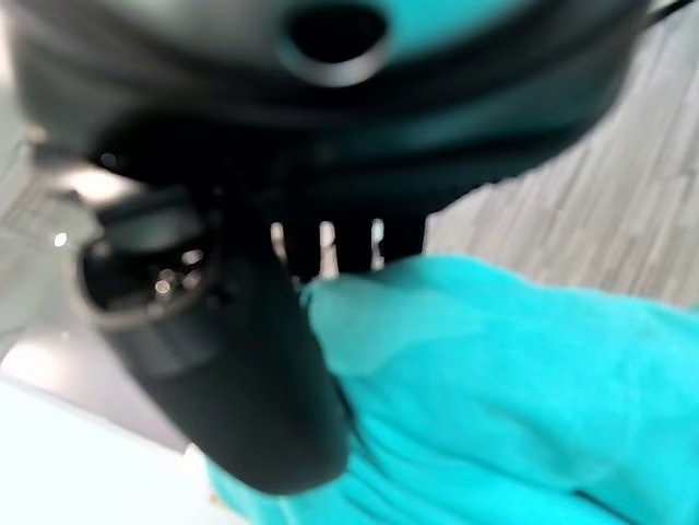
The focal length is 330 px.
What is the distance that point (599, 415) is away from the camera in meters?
0.085

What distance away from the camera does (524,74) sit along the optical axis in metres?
0.049

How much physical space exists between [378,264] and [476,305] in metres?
0.042

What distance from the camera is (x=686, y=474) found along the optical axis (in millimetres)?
79

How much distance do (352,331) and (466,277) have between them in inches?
1.61

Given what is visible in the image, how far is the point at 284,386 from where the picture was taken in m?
0.071

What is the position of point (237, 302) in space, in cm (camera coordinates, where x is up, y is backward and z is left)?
(-0.5, -6.1, 2.1)

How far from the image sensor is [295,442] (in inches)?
3.12

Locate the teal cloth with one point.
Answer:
(492, 382)

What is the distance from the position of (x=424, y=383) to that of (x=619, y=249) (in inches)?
43.49

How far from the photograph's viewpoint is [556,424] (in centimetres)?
8.5

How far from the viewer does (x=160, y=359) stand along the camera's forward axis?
0.060 m

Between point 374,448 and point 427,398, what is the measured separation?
0.83 inches

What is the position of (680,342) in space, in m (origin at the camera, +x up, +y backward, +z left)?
(-0.019, -0.090, -0.092)

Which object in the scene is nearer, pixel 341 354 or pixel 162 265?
pixel 162 265

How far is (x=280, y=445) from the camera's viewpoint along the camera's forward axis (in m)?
0.078

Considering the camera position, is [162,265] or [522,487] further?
[522,487]
